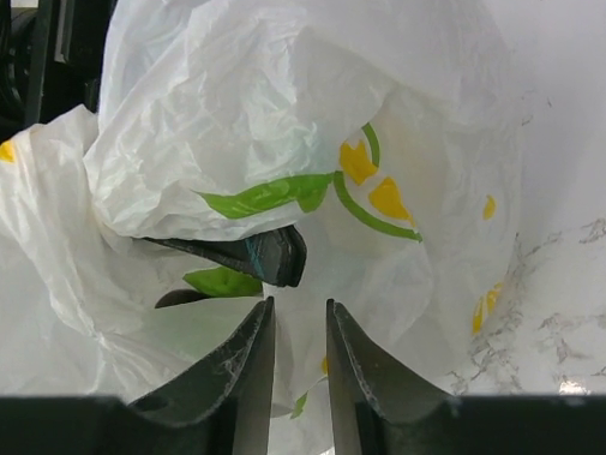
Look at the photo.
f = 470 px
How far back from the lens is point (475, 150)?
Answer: Roughly 0.217 meters
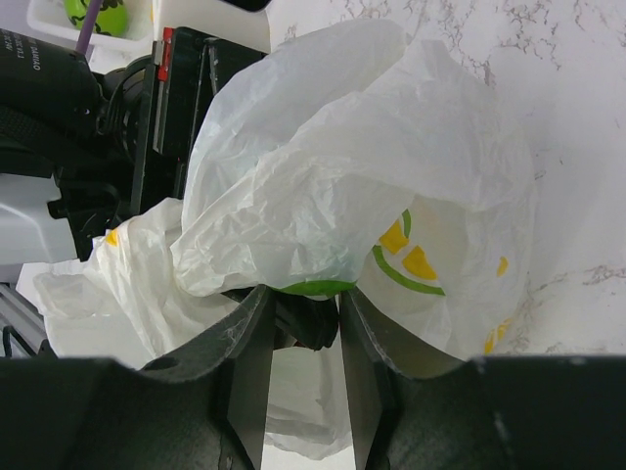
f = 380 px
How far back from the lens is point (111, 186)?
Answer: Roughly 0.234 meters
